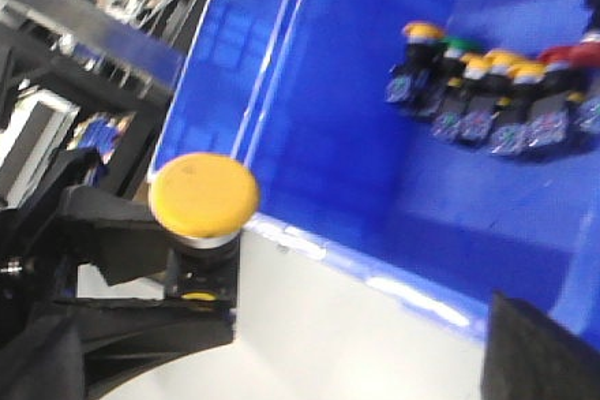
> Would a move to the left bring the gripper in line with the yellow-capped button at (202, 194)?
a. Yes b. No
a.
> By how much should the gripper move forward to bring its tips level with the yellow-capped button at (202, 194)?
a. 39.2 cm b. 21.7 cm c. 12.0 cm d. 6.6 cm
c.
